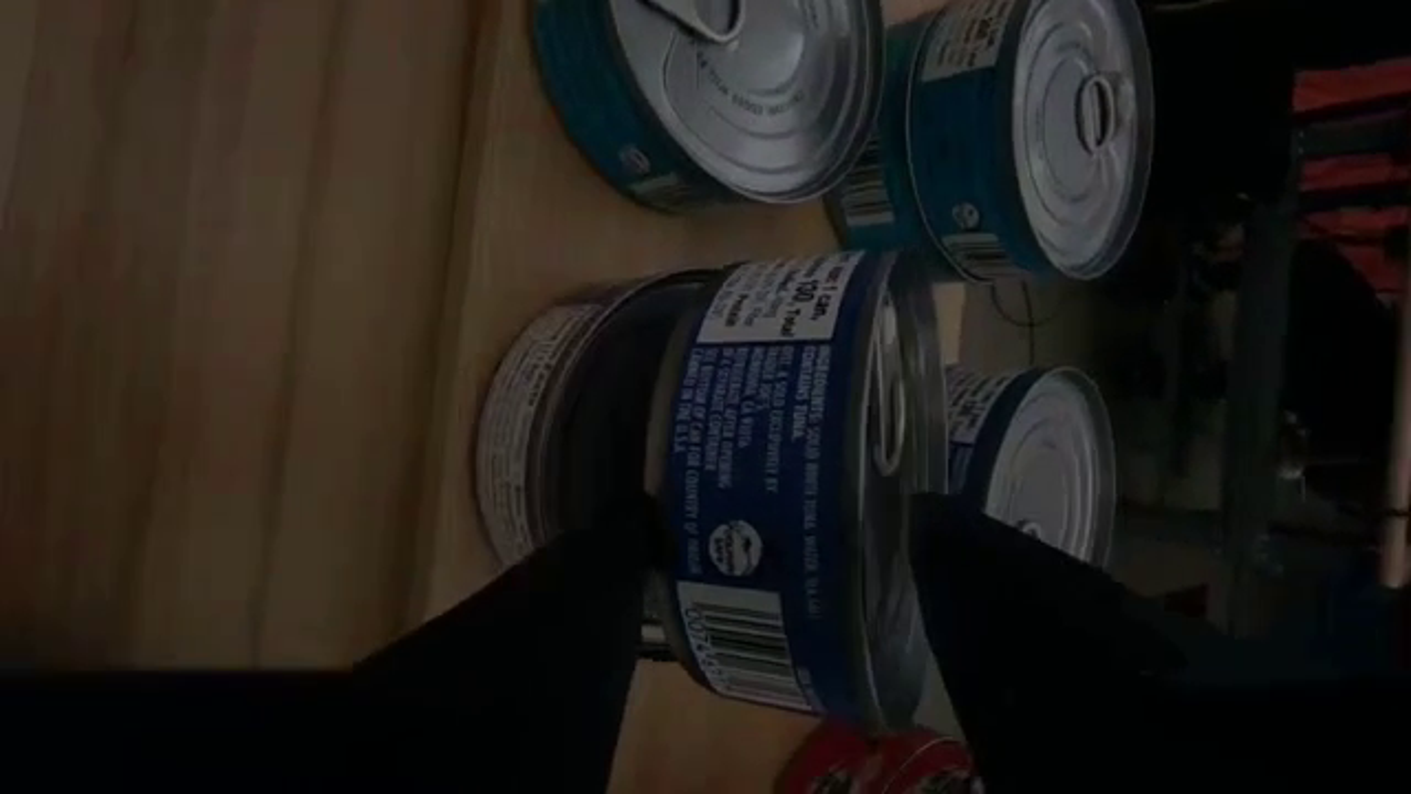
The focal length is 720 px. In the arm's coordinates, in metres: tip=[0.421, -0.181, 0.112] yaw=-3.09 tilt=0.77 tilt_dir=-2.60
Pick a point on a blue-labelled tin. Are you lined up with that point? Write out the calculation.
Blue-labelled tin: pixel (772, 442)
Where the gripper would land if it went straight down: (778, 522)
Error right in the image ≈ -0.005 m
Error up in the image ≈ 0.013 m
Image right, in the arm's axes = (cos(yaw), sin(yaw)) = (cos(-3.09), sin(-3.09)) = (-0.999, -0.052)
Image up, in the arm's axes = (-sin(yaw), cos(yaw)) = (0.052, -0.999)
Move = error right × image right + error up × image up = -0.005 × (-0.999, -0.052) + 0.013 × (0.052, -0.999) = (0.006, -0.013) m
New position = tip + move = (0.421, -0.181) + (0.006, -0.013) = (0.427, -0.194) m
Length of the move = √(0.006² + (-0.013)²) = 0.014 m
Lined up (within 0.02 m)? 0.014 < 0.02, so yes
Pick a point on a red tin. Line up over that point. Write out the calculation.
Red tin: pixel (882, 759)
Where the gripper would land if it went straight down: (778, 522)
Error right in the image ≈ 0.103 m
Error up in the image ≈ -0.094 m
Image right, in the arm's axes = (cos(yaw), sin(yaw)) = (cos(-3.09), sin(-3.09)) = (-0.999, -0.052)
Image up, in the arm's axes = (-sin(yaw), cos(yaw)) = (0.052, -0.999)
Move = error right × image right + error up × image up = 0.103 × (-0.999, -0.052) + (-0.094) × (0.052, -0.999) = (-0.108, 0.089) m
New position = tip + move = (0.421, -0.181) + (-0.108, 0.089) = (0.313, -0.092) m
Length of the move = √((-0.108)² + 0.089²) = 0.140 m
Lined up before the move (within 0.02 m)? 0.140 ≥ 0.02, so no
